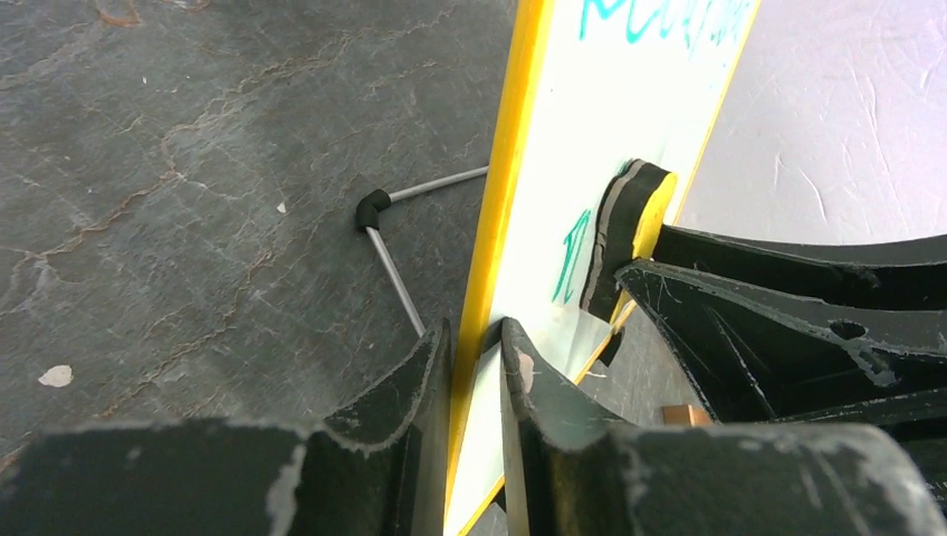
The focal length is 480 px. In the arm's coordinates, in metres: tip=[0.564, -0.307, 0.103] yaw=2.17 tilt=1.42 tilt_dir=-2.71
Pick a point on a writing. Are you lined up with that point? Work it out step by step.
Writing: pixel (573, 239)
Where the gripper would land if it went straight down: (325, 379)
Offset right in the image: about 0.029 m
Offset up in the image: about 0.036 m
Image right, in the arm's axes = (cos(yaw), sin(yaw)) = (cos(2.17), sin(2.17)) = (-0.564, 0.826)
Image up, in the arm's axes = (-sin(yaw), cos(yaw)) = (-0.826, -0.564)
Move = offset right * image right + offset up * image up = 0.029 * (-0.564, 0.826) + 0.036 * (-0.826, -0.564) = (-0.046, 0.004) m
Target = tip + move = (0.564, -0.307) + (-0.046, 0.004) = (0.518, -0.303) m
Distance to move = sqrt((-0.046)^2 + 0.004^2) = 0.046 m
Lined up (within 0.02 m)? 0.046 >= 0.02, so no
